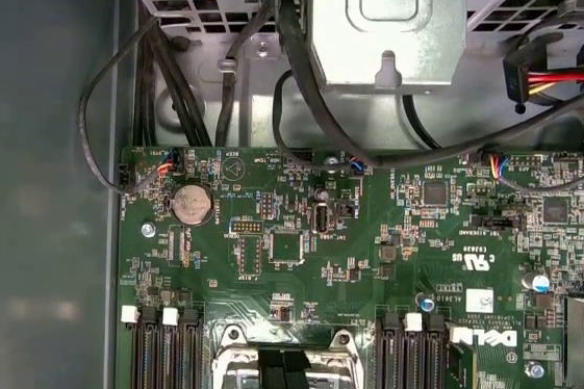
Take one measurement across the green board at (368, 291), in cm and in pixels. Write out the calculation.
Real size ≈ 22.5 cm
Edges: (119, 279), (566, 301)
Size in the image = √((566 - 119)² + (301 - 279)²) = 448 px
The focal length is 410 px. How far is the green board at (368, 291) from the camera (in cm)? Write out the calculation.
Distance from the camera = focal length × real size / size in the image = 410 × 22.5 / 448 = 20.6 cm
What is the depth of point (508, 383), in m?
0.201
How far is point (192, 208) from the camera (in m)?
0.209
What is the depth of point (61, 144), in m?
0.167
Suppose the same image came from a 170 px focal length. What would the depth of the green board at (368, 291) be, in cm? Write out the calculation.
Distance from the camera = focal length × real size / size in the image = 170 × 22.5 / 448 = 8.5 cm
